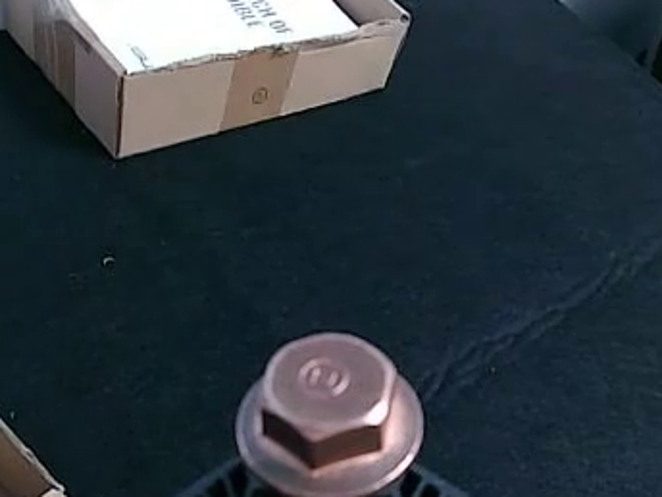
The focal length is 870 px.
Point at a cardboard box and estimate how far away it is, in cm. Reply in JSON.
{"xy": [199, 97], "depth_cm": 43.8}
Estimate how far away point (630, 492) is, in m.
0.40
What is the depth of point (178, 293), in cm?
39.1
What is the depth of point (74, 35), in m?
0.41
